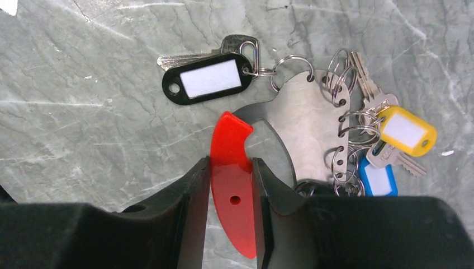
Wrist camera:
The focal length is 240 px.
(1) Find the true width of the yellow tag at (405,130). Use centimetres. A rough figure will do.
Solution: 2
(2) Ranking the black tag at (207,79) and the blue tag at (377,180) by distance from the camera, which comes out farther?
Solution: blue tag
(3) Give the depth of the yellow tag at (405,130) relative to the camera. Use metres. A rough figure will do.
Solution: 0.15
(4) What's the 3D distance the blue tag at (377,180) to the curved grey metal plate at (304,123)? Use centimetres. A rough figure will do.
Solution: 7
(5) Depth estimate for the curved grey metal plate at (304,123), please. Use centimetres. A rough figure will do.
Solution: 15
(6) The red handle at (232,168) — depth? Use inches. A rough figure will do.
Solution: 6
